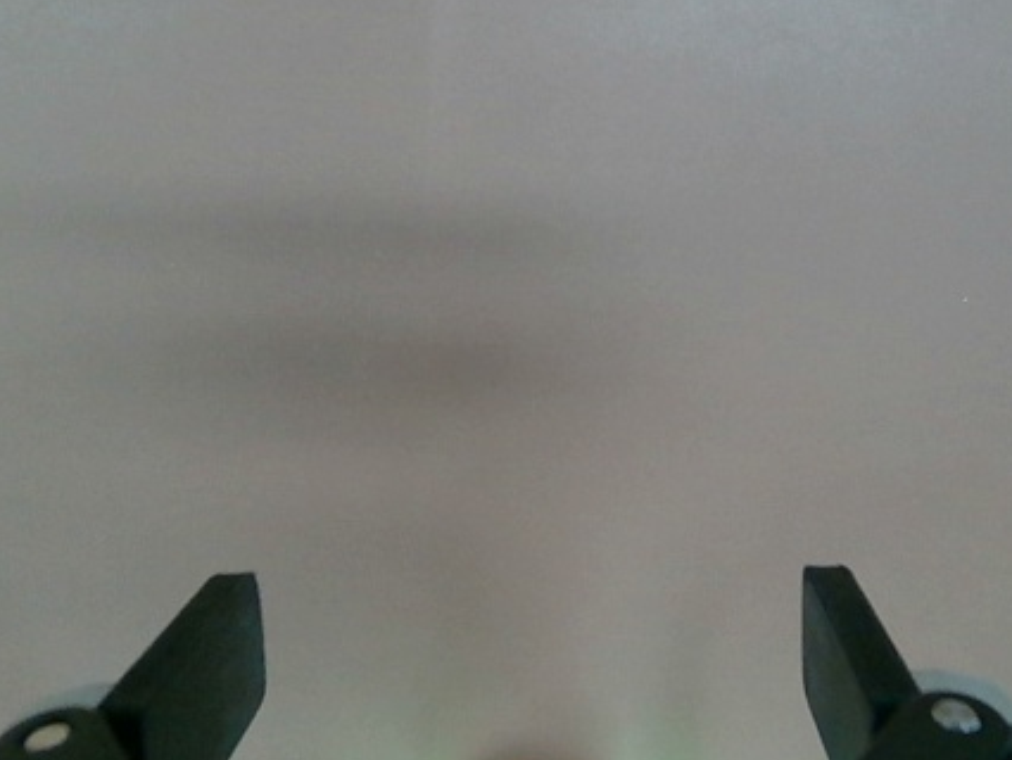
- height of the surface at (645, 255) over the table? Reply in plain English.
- It's 0 millimeters up.
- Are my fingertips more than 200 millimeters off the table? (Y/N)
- Y.
